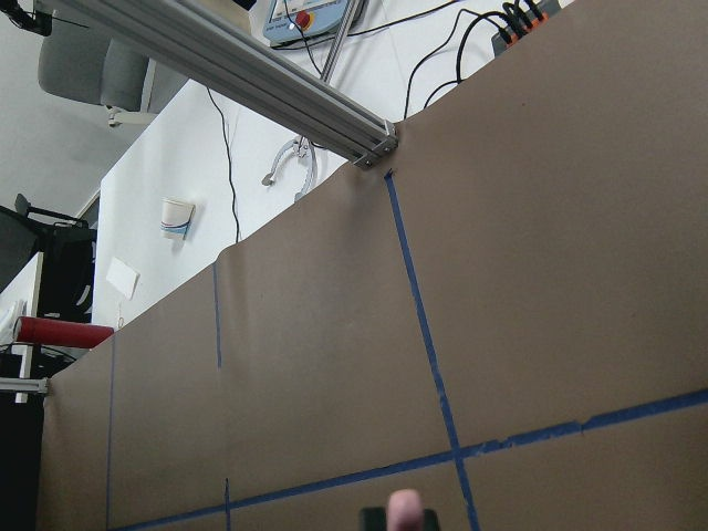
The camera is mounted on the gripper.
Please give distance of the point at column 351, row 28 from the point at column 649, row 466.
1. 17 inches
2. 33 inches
2
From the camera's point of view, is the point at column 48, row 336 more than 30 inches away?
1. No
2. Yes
2
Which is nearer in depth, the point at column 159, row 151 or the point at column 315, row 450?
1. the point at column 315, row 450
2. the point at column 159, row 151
1
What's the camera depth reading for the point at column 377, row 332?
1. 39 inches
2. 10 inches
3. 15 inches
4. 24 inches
4
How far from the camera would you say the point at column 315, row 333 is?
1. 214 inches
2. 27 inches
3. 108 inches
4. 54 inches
2
